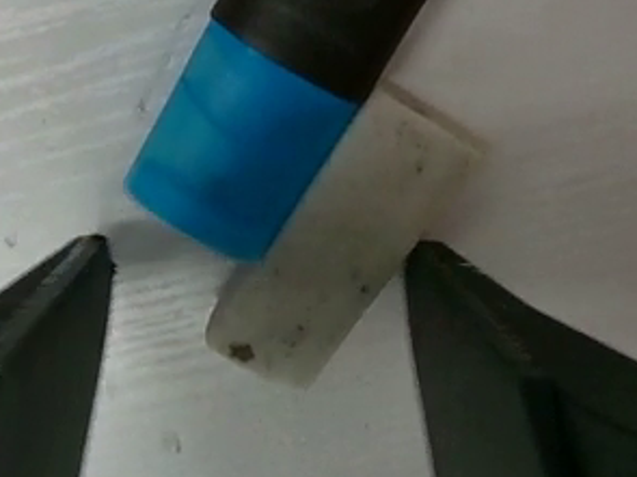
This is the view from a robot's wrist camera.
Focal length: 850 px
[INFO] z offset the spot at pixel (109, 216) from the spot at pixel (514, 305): 3.8 centimetres
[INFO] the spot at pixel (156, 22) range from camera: 13.5 centimetres
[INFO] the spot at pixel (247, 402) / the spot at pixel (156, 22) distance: 7.3 centimetres
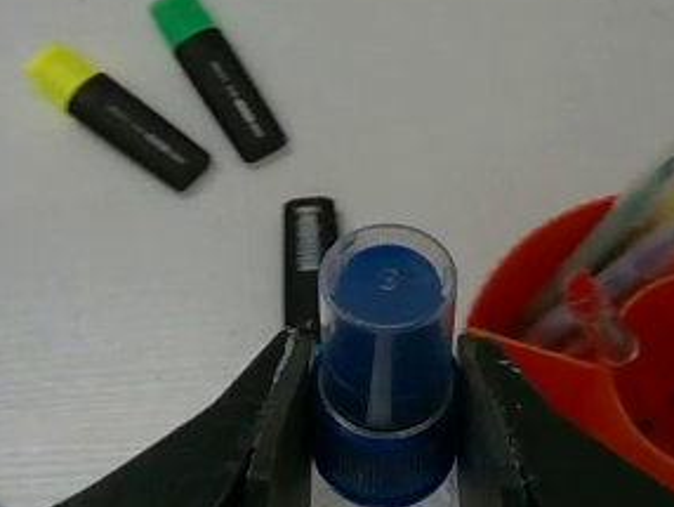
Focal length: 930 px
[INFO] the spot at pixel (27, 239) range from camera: 42.8 centimetres
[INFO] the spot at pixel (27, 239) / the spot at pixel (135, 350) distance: 7.8 centimetres
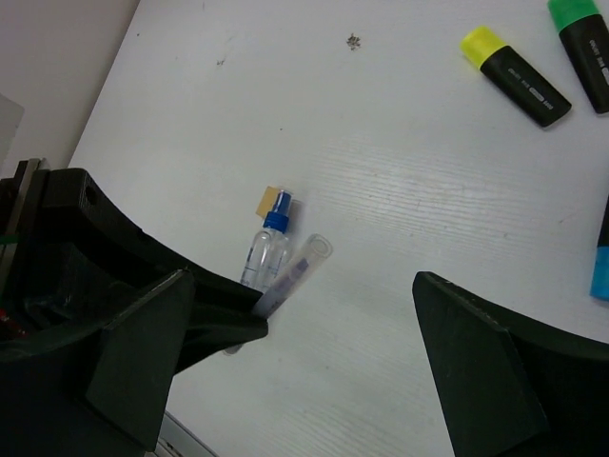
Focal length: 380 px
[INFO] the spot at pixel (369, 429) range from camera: 28.8 centimetres
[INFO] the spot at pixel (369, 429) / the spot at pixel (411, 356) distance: 6.6 centimetres
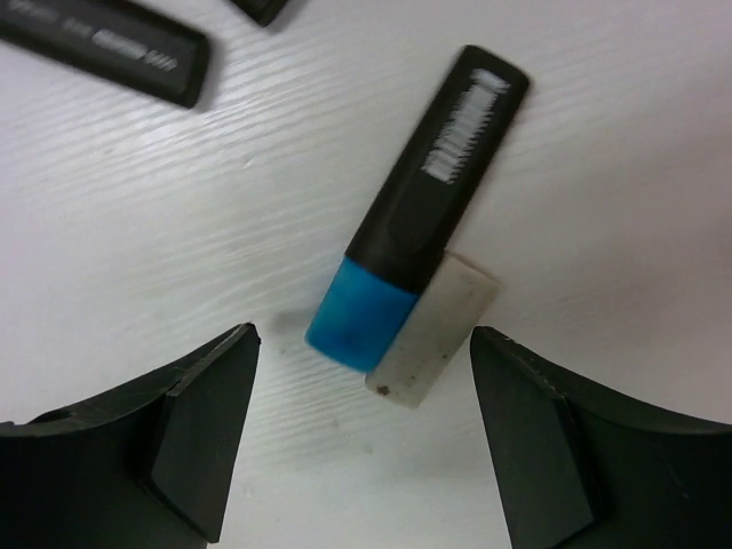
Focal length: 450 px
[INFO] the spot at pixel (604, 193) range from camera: 14.2 centimetres
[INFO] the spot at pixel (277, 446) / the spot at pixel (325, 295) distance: 6.5 centimetres
